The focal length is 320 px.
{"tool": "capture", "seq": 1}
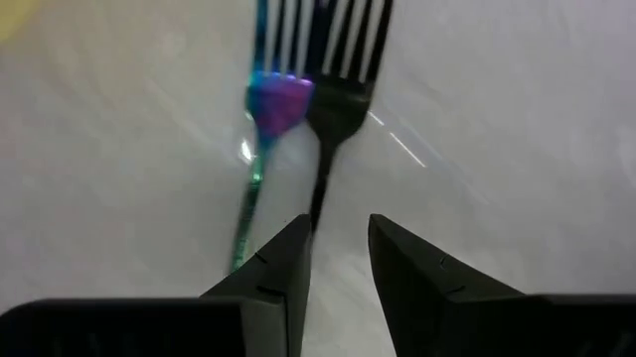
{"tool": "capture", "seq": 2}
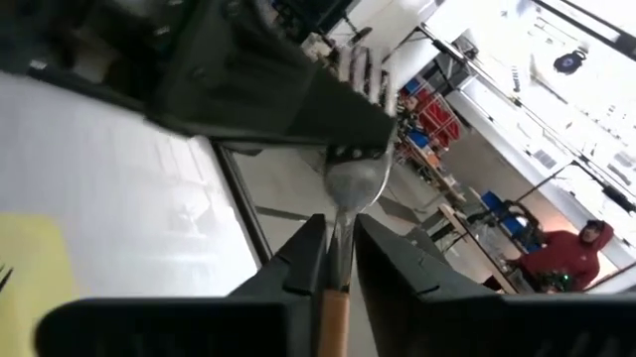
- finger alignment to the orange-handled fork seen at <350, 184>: 0.0 inches left, then 0.6 inches up
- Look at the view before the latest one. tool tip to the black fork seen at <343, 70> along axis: 1.3 inches
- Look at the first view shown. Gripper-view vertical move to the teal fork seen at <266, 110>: up
